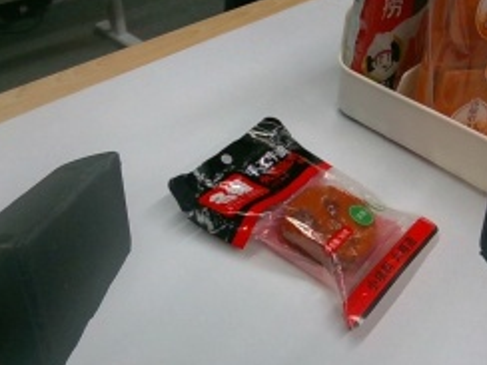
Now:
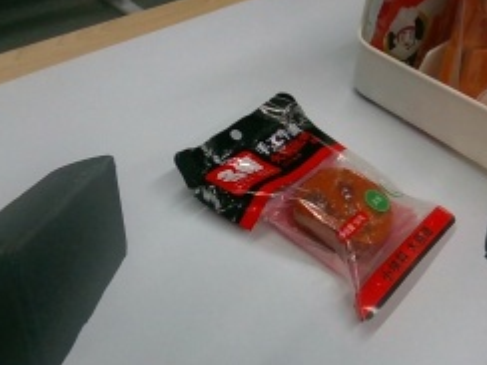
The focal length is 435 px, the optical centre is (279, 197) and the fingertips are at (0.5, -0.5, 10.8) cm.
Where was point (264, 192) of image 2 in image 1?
[254, 212]
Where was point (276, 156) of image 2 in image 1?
[265, 177]
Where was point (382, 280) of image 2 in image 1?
[368, 290]
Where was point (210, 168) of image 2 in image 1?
[203, 192]
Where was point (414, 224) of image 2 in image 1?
[398, 235]
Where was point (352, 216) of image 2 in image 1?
[337, 230]
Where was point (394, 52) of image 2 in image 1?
[373, 75]
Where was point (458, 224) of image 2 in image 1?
[440, 233]
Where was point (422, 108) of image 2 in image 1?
[401, 127]
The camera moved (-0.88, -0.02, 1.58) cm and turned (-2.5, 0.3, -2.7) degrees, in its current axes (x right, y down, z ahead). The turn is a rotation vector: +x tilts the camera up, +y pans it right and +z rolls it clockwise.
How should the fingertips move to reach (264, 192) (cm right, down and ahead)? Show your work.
In image 1: (254, 212)
Lens distortion: small
Corrected for the turn = (254, 212) rotated by (2.5, -0.3, 2.7) degrees = (251, 192)
Disparity in x = 251 - 264 = -13 px
Pixels from centre = 251 - 279 = -28 px
Depth = (focal length * move right - pixels from centre * move ahead) / disparity = (435 * (-0.88) - (-28) * 1.58) / (-13) = (-382.8 - (-44.24)) / (-13) = -338.56 / (-13) = 26.0 cm
Right of the camera = (x - centre x) * depth / focal length = (264 - 279) * 26.0 / 435 = -0.9 cm
Down from the camera = (y - centre y) * depth / focal length = (192 - 197) * 26.0 / 435 = -0.3 cm
From the fingertips = (right, down, depth) - fingertips = (-0.9, -0.3, 26.0) - (0.5, -0.5, 10.8) = (-1.4, 0.2, 15.2) cm
Between the fingers? no
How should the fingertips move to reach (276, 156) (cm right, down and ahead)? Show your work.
In image 1: (265, 177)
Lens distortion: small
Corrected for the turn = (265, 177) rotated by (2.5, -0.3, 2.7) degrees = (264, 157)
Disparity in x = 264 - 276 = -12 px
Pixels from centre = 264 - 279 = -15 px
Depth = (focal length * move right - pixels from centre * move ahead) / disparity = (435 * (-0.88) - (-15) * 1.58) / (-12) = (-382.8 - (-23.7)) / (-12) = -359.1 / (-12) = 29.9 cm
Right of the camera = (x - centre x) * depth / focal length = (276 - 279) * 29.9 / 435 = -0.2 cm
Down from the camera = (y - centre y) * depth / focal length = (156 - 197) * 29.9 / 435 = -2.8 cm
From the fingertips = (right, down, depth) - fingertips = (-0.2, -2.8, 29.9) - (0.5, -0.5, 10.8) = (-0.7, -2.3, 19.1) cm
Between the fingers? no
